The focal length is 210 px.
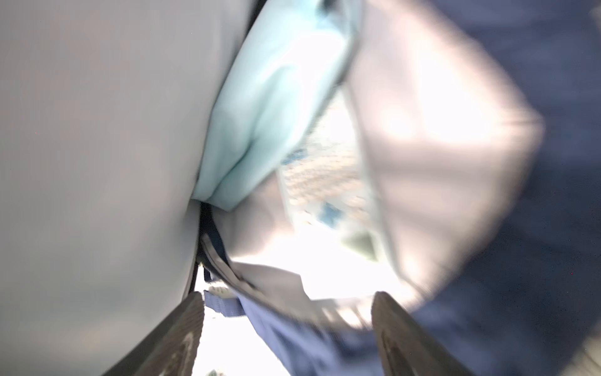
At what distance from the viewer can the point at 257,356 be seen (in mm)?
265

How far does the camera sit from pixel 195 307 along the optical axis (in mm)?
87

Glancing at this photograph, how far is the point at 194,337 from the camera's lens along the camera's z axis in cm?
8.5

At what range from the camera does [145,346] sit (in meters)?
0.064

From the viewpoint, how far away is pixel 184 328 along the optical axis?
0.078 metres

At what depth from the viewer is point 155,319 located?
188 mm

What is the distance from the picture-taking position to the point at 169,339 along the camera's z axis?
0.225ft

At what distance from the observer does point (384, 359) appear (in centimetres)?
8.4

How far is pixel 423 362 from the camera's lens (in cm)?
6.2
